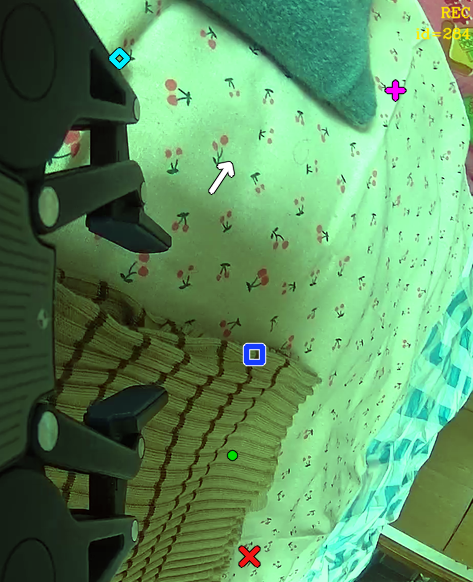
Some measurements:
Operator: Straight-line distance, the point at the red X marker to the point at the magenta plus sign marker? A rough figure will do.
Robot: ~21 in
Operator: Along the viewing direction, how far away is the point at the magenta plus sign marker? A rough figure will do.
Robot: ~12 in
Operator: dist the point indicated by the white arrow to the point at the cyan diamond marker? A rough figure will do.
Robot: ~3 in
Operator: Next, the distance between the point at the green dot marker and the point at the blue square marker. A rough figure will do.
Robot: ~4 in
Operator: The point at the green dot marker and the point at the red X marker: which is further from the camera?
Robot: the point at the red X marker
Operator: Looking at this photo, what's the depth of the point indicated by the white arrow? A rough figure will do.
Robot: ~8 in
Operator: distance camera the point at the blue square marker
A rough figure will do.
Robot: ~9 in
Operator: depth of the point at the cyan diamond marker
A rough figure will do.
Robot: ~6 in
